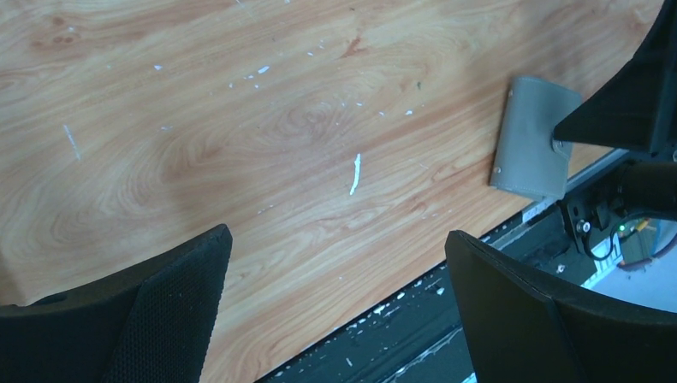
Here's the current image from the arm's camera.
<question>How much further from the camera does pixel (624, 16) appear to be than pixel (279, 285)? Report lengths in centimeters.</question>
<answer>11.7 centimetres</answer>
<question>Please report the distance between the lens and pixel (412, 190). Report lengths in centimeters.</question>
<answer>32.4 centimetres</answer>
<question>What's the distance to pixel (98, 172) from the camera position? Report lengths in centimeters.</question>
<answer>23.7 centimetres</answer>
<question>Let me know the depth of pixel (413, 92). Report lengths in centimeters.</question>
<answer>31.6 centimetres</answer>
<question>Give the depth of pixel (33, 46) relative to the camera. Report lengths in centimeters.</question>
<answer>22.1 centimetres</answer>
